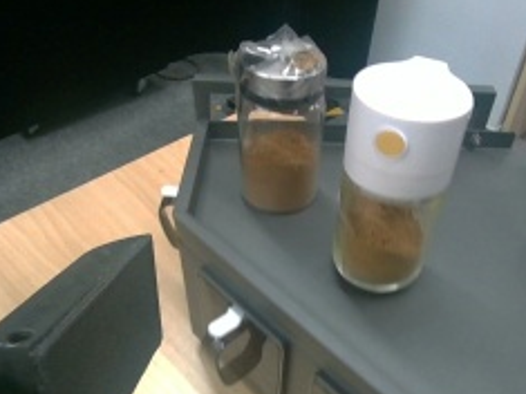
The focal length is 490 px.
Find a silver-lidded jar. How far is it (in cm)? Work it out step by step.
Pixel: (280, 124)
Opposite edges: (275, 35), (292, 211)
Span in pixels = sqrt((292 - 275)^2 + (211 - 35)^2) = 177 px
Physical span ≈ 12.6 cm
Depth = focal length * physical span / span in pixels = 490 * 12.6 / 177 = 34.9 cm
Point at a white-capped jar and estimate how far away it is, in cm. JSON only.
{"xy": [399, 175], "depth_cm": 26.6}
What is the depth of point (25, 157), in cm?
159.8
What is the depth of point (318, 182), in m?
0.41
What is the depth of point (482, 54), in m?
1.67
